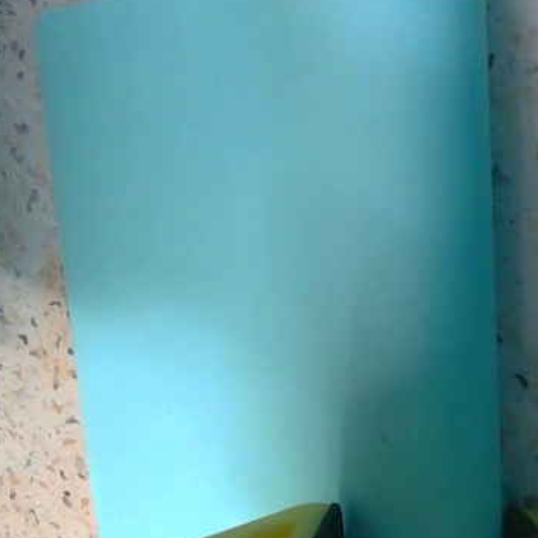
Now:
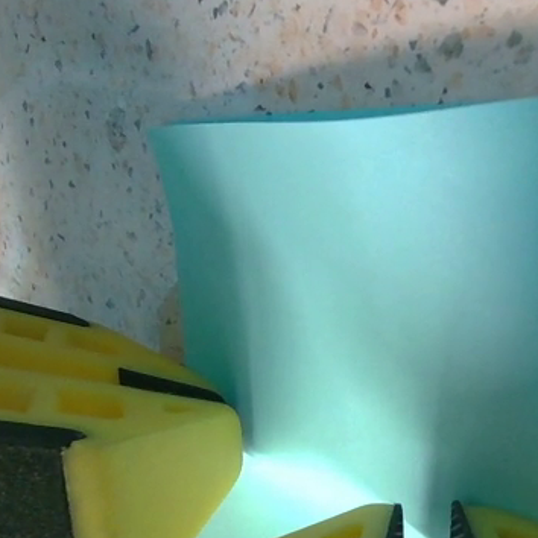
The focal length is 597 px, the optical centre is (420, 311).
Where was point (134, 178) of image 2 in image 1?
[28, 61]
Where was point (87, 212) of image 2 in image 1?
out of view
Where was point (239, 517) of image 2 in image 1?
[158, 433]
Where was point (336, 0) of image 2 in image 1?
out of view
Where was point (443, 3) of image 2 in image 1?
out of view
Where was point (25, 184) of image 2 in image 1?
out of view
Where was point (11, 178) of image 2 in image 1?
out of view
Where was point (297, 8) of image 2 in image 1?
out of view
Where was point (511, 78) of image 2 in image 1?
out of view
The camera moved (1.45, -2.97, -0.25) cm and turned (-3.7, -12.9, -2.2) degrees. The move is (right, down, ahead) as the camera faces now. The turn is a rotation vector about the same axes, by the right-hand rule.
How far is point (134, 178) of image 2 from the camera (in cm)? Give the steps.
Match in image 1: (28, 61)
Lens distortion: too large to triangulate
Depth ≈ 12.6 cm
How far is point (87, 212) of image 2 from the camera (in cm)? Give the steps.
Match in image 1: out of view, so can't triangulate
Depth ≈ 13.9 cm
